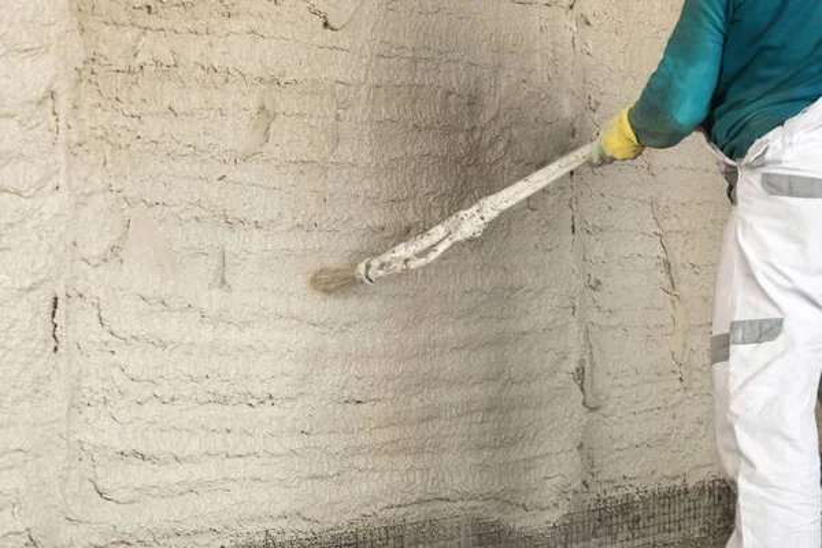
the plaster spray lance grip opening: 0.05 m
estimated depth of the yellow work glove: 2.88 m
